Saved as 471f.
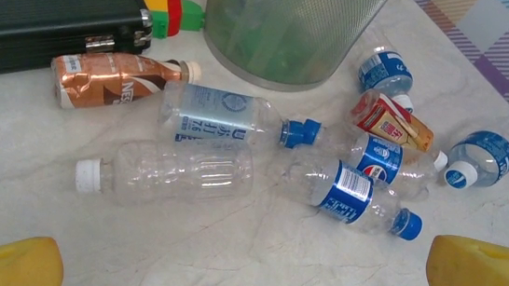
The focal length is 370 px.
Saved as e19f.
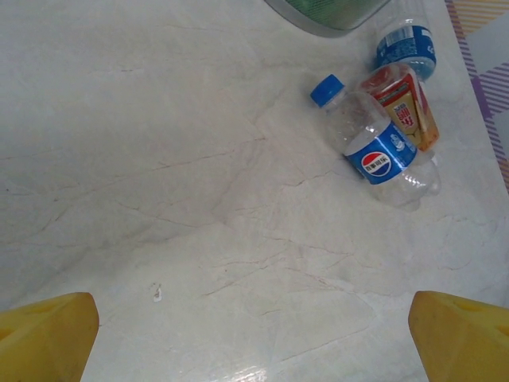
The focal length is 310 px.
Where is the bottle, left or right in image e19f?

right

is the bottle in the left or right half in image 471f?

left

